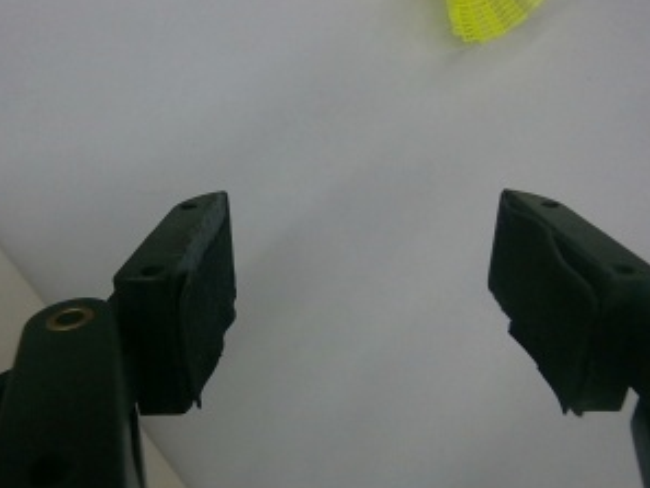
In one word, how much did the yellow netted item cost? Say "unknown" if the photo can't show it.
Unknown
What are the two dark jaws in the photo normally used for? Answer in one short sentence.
They are used to grip and hold objects.
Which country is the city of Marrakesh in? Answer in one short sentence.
Marrakesh is in Morocco.
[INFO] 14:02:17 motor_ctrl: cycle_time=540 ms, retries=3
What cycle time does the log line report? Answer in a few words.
540 ms
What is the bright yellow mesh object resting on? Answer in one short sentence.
It is resting on a plain white surface.
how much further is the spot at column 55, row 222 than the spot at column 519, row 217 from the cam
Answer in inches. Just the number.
4.9
